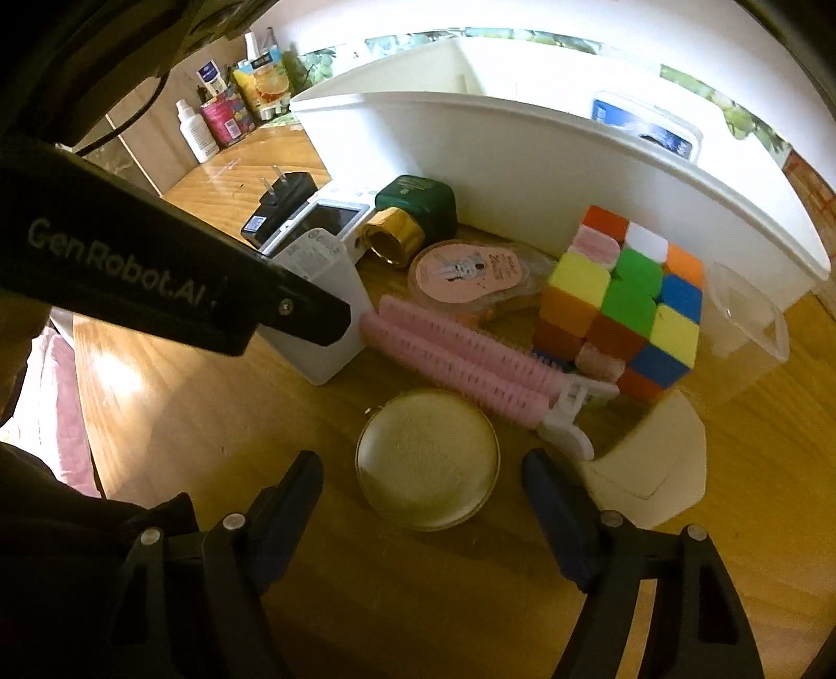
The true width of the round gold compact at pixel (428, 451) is 53 mm.
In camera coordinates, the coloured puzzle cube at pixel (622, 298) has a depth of 95 mm.
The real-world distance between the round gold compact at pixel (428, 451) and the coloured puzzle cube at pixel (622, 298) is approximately 89 mm.
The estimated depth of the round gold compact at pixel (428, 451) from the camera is 115 mm.
